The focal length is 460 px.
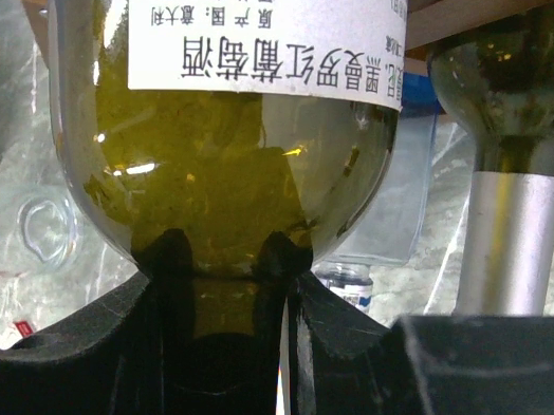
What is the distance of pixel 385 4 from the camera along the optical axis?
0.307 feet

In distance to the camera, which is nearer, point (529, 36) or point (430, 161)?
point (529, 36)

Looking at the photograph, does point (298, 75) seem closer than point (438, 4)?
Yes

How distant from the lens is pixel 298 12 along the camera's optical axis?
0.274 feet

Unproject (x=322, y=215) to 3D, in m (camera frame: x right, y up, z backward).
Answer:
(0.010, -0.002, -0.098)

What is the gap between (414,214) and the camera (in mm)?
319

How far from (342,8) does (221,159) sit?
0.119ft

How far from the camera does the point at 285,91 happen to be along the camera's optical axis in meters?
0.086

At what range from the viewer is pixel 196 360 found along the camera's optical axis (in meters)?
0.108

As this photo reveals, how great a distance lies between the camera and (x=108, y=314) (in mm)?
89

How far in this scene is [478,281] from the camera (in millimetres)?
163

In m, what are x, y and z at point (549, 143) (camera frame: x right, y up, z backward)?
(0.087, 0.021, -0.152)

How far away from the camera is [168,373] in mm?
111

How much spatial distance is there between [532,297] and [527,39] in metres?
0.083

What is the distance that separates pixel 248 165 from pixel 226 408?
0.204ft

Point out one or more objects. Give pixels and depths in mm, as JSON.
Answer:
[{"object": "wine bottle", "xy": [218, 153], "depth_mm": 86}]

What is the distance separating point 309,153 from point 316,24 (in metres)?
0.024

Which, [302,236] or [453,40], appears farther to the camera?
[453,40]
